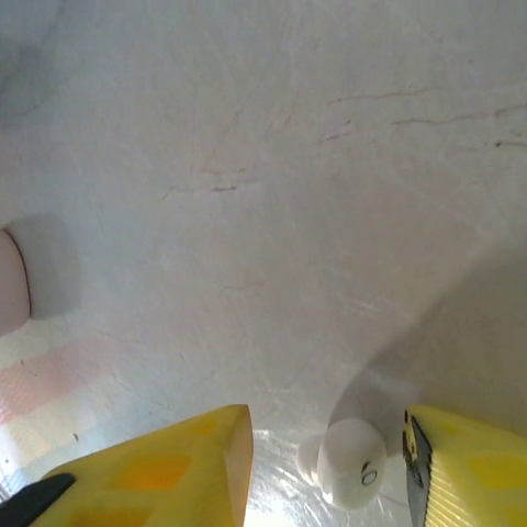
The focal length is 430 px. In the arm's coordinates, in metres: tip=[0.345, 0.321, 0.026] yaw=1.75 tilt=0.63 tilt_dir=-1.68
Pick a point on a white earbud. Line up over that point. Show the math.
White earbud: pixel (352, 467)
Where the gripper would land: (358, 397)
Offset right in the picture: about 0.004 m
Offset up in the picture: about -0.010 m
Picture right, in the arm's axes = (cos(yaw), sin(yaw)) = (cos(1.75), sin(1.75)) = (-0.178, 0.984)
Picture up, in the arm's axes = (-sin(yaw), cos(yaw)) = (-0.984, -0.178)
Move = offset right * picture right + offset up * picture up = 0.004 * (-0.178, 0.984) + (-0.010) * (-0.984, -0.178) = (0.009, 0.006) m
Target = tip + move = (0.345, 0.321) + (0.009, 0.006) = (0.354, 0.327) m
Length of the move = sqrt(0.009^2 + 0.006^2) = 0.011 m
Lined up to begin with (within 0.02 m)? 0.011 < 0.02, so yes
